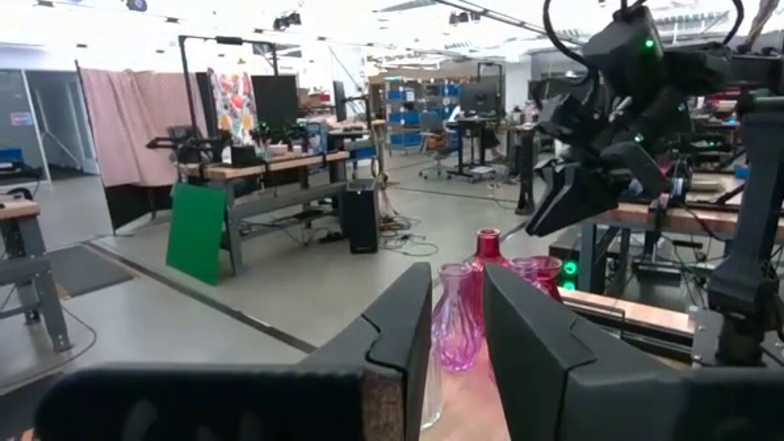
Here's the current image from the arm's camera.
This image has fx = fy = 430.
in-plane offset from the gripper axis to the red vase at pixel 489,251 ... Right 7 centimeters; down 17 centimeters.
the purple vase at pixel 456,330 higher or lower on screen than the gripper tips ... Lower.
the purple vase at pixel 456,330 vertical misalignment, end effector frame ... Down 21 centimeters.
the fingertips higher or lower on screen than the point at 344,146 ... Lower.
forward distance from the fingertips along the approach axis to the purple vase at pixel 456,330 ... 27 centimeters.
